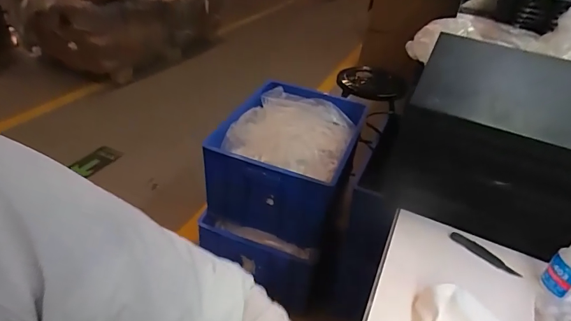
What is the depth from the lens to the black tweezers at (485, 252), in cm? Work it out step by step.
Opposite edges: (450, 233), (521, 277)
Physical size parallel to the image plane ≈ 10.4 cm
Size in the image = √((521 - 450)² + (277 - 233)²) = 84 px
Focal length ≈ 380 px
Distance = focal length × physical size / size in the image = 380 × 10.4 / 84 = 47.0 cm
